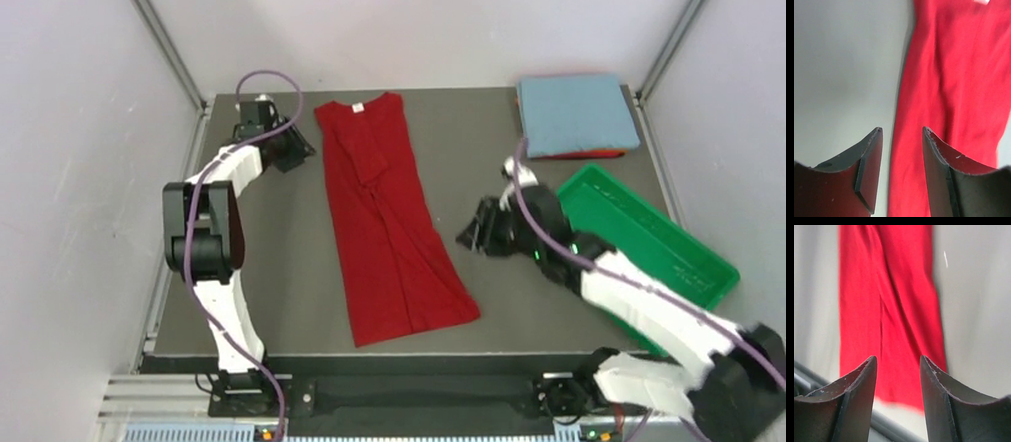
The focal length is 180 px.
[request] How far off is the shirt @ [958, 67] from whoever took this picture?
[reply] I'd estimate 234 mm.
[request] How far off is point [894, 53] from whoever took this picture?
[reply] I'd estimate 190 mm.
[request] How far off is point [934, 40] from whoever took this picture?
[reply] I'd estimate 205 mm.
